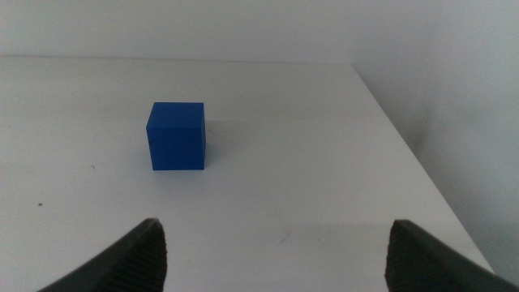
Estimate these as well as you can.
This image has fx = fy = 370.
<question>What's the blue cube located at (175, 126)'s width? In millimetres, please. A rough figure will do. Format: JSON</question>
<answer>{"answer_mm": 54}</answer>
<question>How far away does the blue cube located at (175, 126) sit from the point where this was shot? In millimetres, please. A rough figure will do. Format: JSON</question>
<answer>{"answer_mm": 352}</answer>
